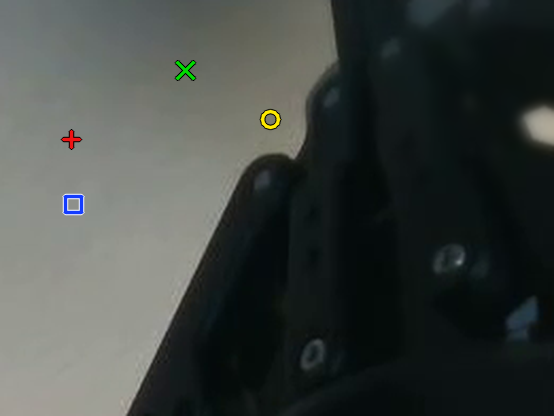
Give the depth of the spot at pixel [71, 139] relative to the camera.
474 mm

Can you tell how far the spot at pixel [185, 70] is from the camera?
481 mm

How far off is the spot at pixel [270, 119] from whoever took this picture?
497 mm

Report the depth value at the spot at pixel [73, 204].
481 mm

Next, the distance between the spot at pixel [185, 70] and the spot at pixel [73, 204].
66 mm

